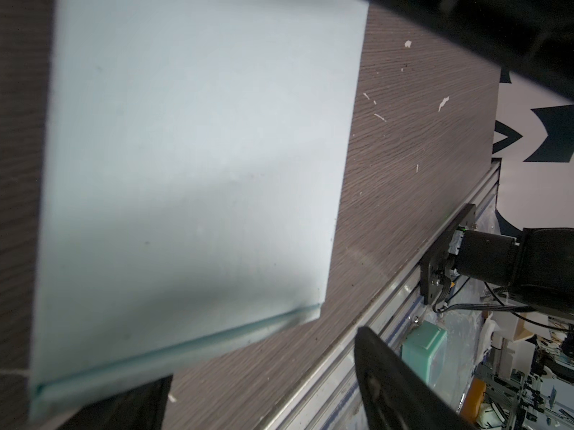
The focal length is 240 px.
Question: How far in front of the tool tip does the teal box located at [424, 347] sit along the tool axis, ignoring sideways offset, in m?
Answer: 0.114 m

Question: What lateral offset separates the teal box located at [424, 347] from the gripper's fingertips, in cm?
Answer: 18.7 cm to the right

